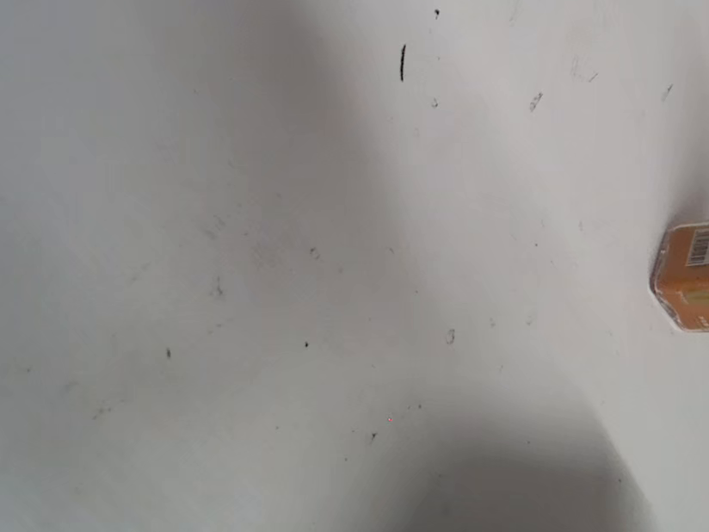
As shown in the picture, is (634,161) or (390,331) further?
(634,161)

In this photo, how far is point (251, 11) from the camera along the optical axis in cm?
18.7

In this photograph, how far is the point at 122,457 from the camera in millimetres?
155

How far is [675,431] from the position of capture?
0.300 m

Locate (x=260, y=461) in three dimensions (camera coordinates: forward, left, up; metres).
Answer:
(0.175, 0.028, -0.055)

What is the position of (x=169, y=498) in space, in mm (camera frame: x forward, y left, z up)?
(160, 50, -60)

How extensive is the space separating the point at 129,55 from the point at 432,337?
13.0 centimetres

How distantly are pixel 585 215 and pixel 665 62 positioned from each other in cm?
12.1

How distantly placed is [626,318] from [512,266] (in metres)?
0.086

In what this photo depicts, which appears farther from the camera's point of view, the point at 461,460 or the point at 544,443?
the point at 544,443

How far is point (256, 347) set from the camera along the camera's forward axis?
0.177 m

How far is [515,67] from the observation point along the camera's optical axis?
253mm

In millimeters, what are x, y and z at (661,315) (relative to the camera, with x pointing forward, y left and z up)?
(301, -166, -25)

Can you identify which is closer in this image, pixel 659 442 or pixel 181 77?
pixel 181 77

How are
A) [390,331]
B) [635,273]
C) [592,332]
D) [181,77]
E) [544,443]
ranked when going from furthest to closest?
[635,273], [592,332], [544,443], [390,331], [181,77]

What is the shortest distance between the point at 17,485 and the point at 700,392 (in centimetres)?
33.0

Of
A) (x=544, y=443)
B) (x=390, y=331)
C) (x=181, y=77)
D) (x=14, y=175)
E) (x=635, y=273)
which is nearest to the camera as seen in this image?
(x=14, y=175)

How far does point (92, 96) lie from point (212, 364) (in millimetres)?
75

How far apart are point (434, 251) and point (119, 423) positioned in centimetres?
11.9

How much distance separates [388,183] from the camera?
20.9 centimetres

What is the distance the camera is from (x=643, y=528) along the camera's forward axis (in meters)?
0.276

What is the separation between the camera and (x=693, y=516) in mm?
303

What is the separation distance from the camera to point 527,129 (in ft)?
0.830
